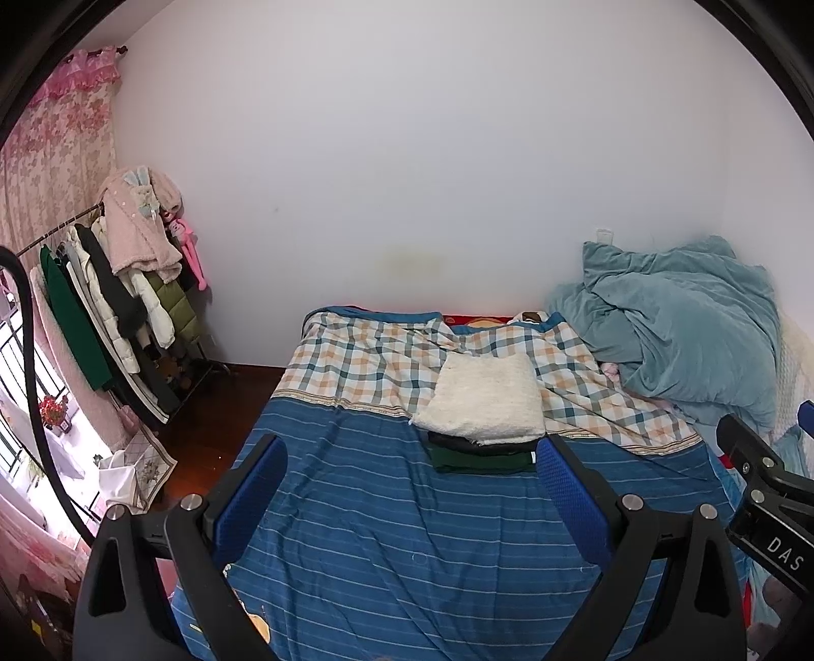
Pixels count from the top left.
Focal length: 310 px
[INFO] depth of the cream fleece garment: 73.3 cm.
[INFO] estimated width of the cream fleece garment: 28.1 cm.
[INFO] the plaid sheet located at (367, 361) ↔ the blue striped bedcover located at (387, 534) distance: 63.8 cm.
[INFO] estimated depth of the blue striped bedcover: 63.8 cm.
